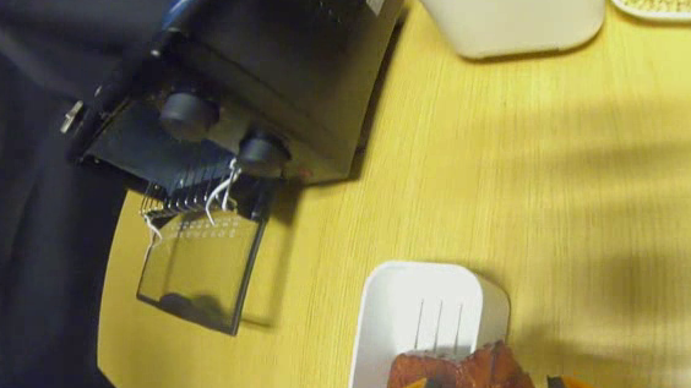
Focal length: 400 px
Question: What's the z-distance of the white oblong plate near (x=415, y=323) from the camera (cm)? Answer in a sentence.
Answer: The white oblong plate near (x=415, y=323) is at a depth of 23.2 centimetres.

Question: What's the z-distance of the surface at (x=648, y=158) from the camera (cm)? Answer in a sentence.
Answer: The surface at (x=648, y=158) is at a depth of 18.0 centimetres.

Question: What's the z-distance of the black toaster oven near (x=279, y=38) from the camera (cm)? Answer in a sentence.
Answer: The black toaster oven near (x=279, y=38) is at a depth of 25.4 centimetres.

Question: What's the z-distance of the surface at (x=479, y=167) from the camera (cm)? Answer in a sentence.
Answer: The surface at (x=479, y=167) is at a depth of 25.1 centimetres.

